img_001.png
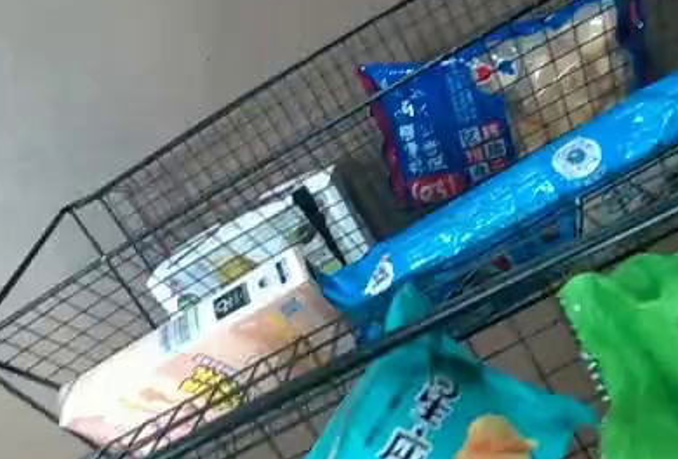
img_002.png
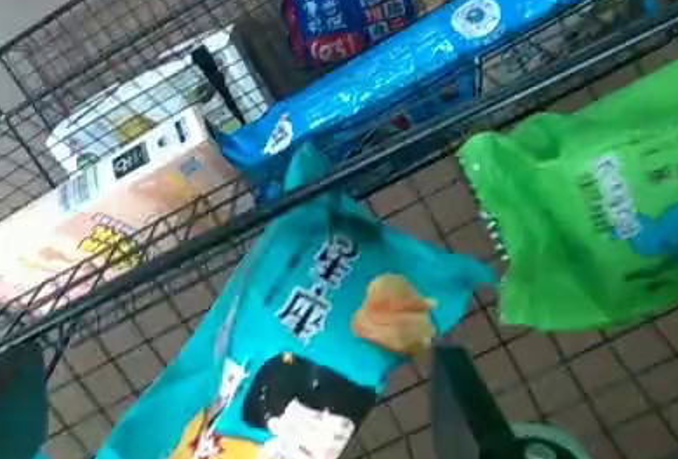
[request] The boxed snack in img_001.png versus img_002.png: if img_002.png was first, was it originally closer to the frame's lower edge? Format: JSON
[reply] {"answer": "no"}
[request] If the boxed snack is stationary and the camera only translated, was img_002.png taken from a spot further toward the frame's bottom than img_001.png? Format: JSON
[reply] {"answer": "yes"}
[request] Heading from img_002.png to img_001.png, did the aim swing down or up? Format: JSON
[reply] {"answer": "up"}
